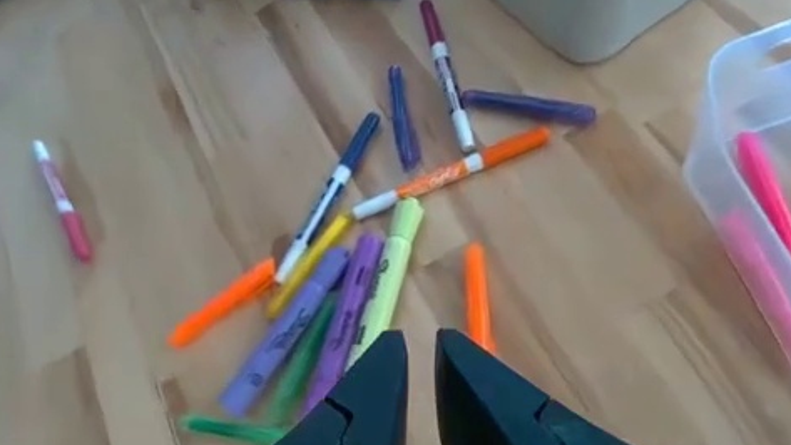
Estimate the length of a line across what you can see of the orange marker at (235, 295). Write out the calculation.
Physical size ~ 8.5 cm
Opposite edges: (171, 344), (274, 267)
Apparent size = sqrt((274 - 171)**2 + (344 - 267)**2) = 129 px
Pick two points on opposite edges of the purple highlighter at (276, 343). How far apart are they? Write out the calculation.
Physical size ~ 12.2 cm
Opposite edges: (227, 412), (346, 249)
Apparent size = sqrt((346 - 227)**2 + (412 - 249)**2) = 202 px
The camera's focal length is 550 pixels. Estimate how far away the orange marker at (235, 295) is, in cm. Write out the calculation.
Depth = focal length * physical size / apparent size = 550 * 8.5 / 129 = 36.2 cm
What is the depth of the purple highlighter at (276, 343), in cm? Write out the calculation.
Depth = focal length * physical size / apparent size = 550 * 12.2 / 202 = 33.2 cm
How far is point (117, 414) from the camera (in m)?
0.352
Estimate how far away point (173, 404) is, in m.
0.346
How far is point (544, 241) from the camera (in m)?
0.329
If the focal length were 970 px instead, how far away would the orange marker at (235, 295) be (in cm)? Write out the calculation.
Depth = focal length * physical size / apparent size = 970 * 8.5 / 129 = 63.9 cm
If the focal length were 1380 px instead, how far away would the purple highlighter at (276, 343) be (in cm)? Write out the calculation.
Depth = focal length * physical size / apparent size = 1380 * 12.2 / 202 = 83.3 cm
